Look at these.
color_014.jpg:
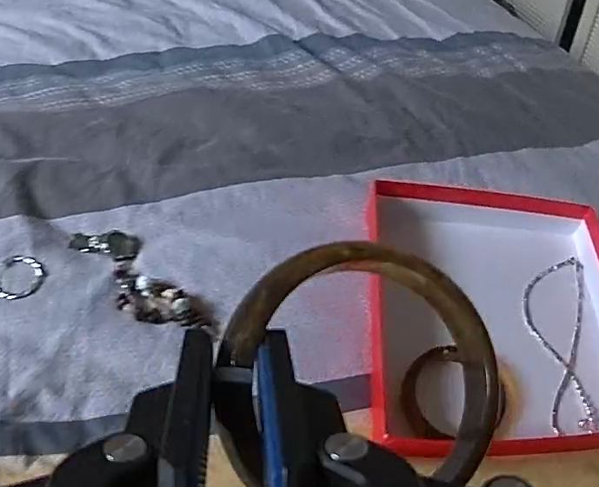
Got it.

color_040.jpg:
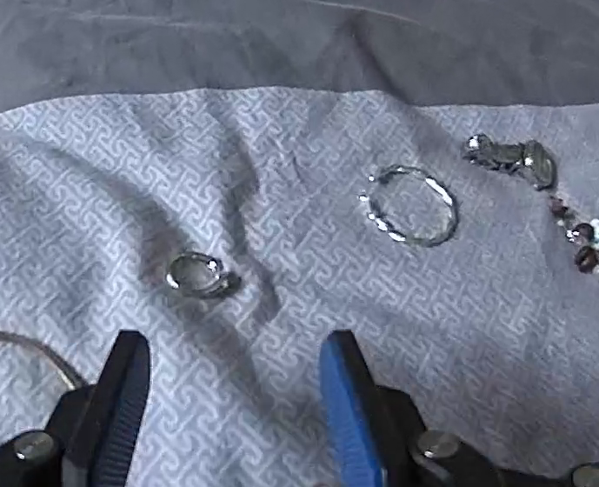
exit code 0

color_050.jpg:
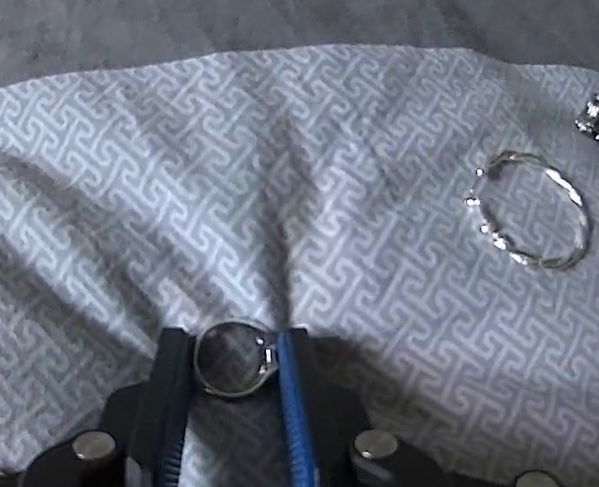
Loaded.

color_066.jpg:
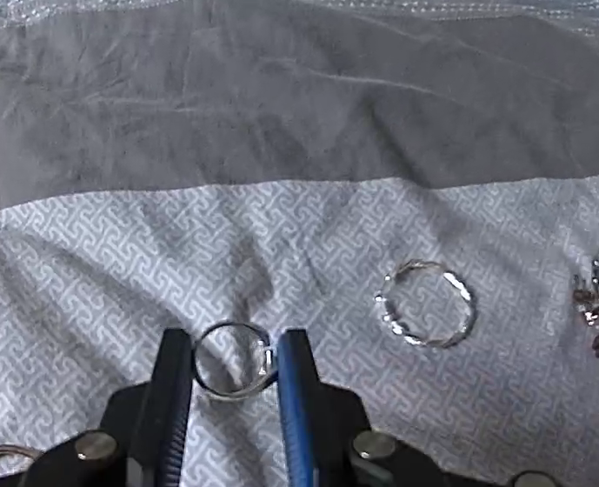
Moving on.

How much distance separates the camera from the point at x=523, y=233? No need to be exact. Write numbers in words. Two hundred thirty-nine millimetres.
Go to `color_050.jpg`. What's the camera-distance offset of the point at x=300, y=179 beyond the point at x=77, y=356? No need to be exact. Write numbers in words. Thirty millimetres.
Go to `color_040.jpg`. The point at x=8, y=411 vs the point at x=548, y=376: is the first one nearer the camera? Yes.
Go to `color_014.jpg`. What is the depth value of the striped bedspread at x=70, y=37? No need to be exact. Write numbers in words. Six hundred five millimetres.
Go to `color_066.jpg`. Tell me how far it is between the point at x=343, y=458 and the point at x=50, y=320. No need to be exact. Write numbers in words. One hundred thirty-five millimetres.
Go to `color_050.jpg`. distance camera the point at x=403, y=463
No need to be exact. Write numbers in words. Seventy-nine millimetres.
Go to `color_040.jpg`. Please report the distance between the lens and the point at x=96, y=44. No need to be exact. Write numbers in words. Two hundred twenty-nine millimetres.
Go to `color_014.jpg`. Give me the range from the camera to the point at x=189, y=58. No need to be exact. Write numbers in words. Five hundred eighty-eight millimetres.
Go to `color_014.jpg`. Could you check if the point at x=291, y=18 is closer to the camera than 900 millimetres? Yes.
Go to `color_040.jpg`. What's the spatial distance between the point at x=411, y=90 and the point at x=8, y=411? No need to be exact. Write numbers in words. Two hundred twenty-two millimetres.
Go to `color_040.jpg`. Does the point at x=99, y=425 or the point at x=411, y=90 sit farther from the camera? The point at x=411, y=90.
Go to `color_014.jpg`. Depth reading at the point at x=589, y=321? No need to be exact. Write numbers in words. Three hundred ninety-two millimetres.
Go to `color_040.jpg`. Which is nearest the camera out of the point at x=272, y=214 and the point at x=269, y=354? The point at x=269, y=354.
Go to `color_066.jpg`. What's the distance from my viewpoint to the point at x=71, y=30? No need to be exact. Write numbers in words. Two hundred eighty millimetres.
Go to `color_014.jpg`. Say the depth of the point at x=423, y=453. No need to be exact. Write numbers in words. Two hundred ninety-five millimetres.
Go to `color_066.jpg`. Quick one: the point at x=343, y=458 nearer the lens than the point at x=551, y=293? Yes.
